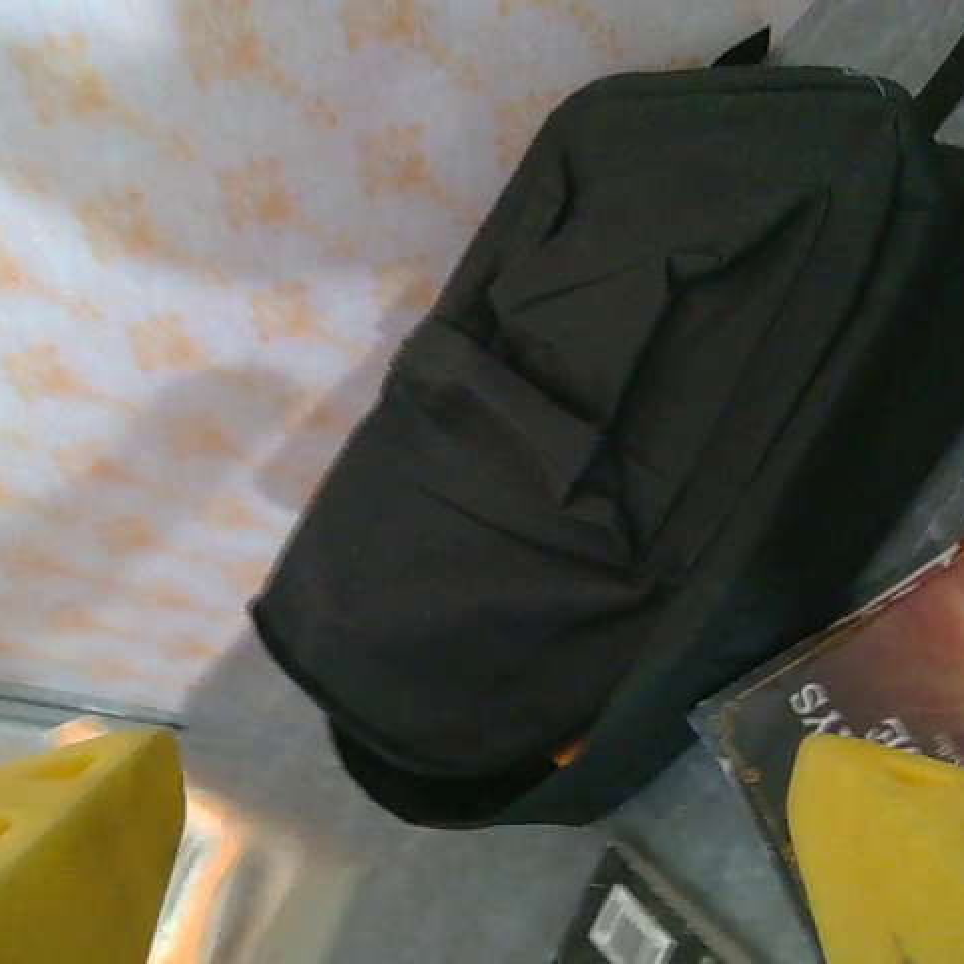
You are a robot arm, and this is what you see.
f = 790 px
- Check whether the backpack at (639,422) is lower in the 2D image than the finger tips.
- No.
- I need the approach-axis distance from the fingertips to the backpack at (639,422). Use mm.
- About 266 millimetres.
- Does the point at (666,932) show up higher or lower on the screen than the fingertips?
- The point at (666,932) is lower in the photo.
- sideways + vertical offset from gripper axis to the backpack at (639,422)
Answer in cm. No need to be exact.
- You'd move 7 centimetres right and 6 centimetres down.
